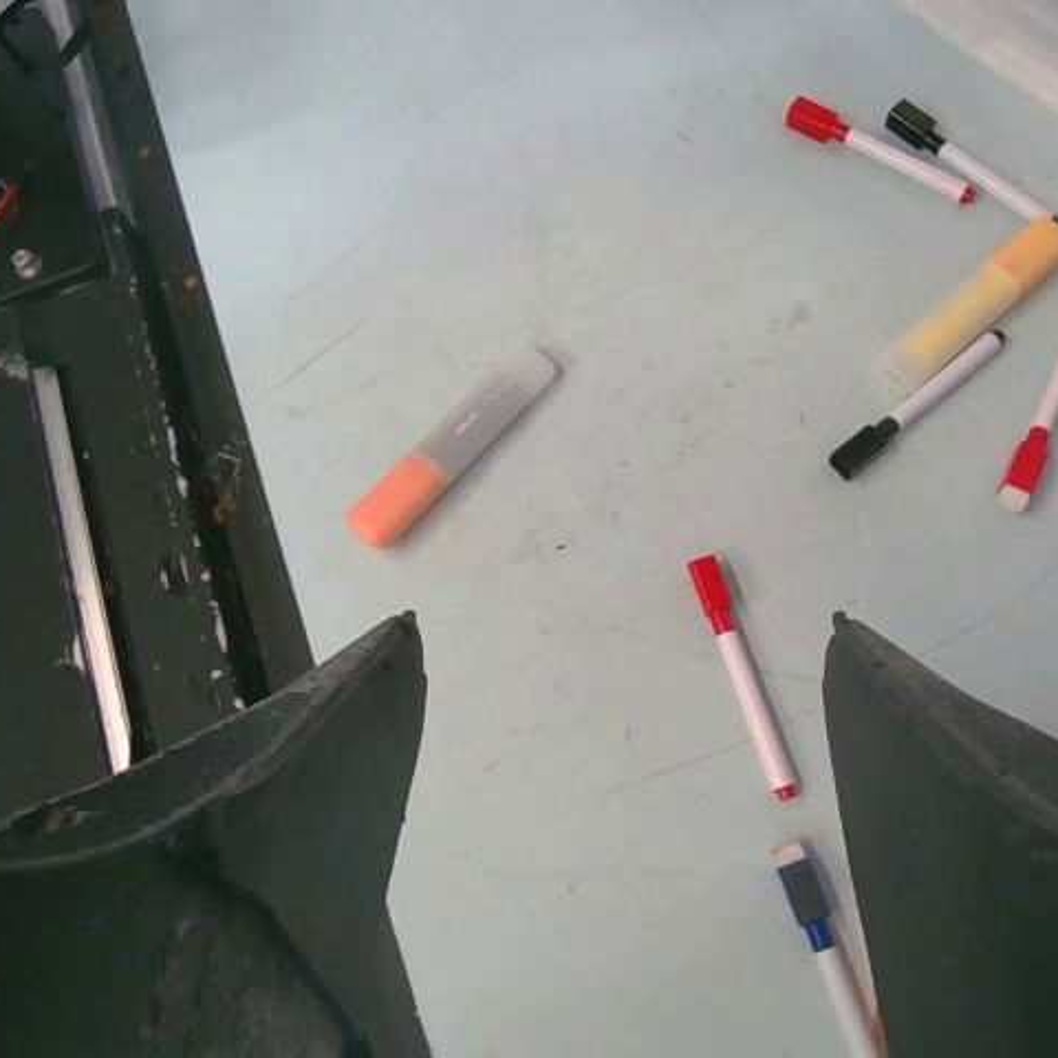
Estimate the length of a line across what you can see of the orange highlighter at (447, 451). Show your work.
True size: about 12.0 cm
Edge pixels: (360, 538), (544, 355)
Apparent size = sqrt((544 - 360)^2 + (538 - 355)^2) = 260 px
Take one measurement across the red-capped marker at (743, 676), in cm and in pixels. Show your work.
True size: about 10.5 cm
Edge pixels: (700, 557), (789, 799)
Apparent size = sqrt((789 - 700)^2 + (799 - 557)^2) = 258 px
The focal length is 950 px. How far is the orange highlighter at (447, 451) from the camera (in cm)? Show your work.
Depth = focal length * true size / apparent size = 950 * 12.0 / 260 = 43.8 cm
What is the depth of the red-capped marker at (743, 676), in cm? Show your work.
Depth = focal length * true size / apparent size = 950 * 10.5 / 258 = 38.7 cm
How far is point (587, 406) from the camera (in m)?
0.449
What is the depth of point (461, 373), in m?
0.459
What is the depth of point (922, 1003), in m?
0.100
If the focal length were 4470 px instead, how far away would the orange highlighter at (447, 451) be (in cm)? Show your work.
Depth = focal length * true size / apparent size = 4470 * 12.0 / 260 = 206.3 cm
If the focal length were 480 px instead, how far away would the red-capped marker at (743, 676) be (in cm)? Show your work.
Depth = focal length * true size / apparent size = 480 * 10.5 / 258 = 19.5 cm
